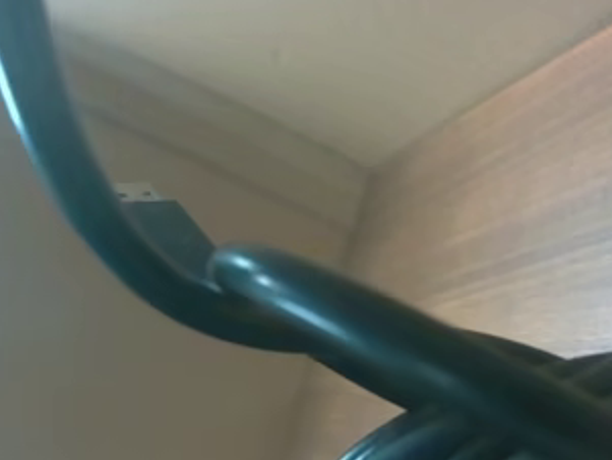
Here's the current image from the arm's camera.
What depth would a depth sensor at the camera report for pixel 37,281?
a) 7.9 inches b) 3.7 inches c) 36.2 inches d) 17.0 inches
Answer:
c
Work out how far pixel 413,37 is from pixel 332,184.
a) 40.9 inches b) 23.4 inches c) 13.4 inches
Answer:
c
For this image, determine the depth of pixel 364,408.
a) 45.3 inches b) 21.8 inches c) 31.4 inches d) 15.2 inches
Answer:
c
Roughly how much farther back than pixel 560,153 is pixel 72,261?
a) 11.5 inches b) 2.6 inches c) 1.2 inches d) 5.5 inches
Answer:
a
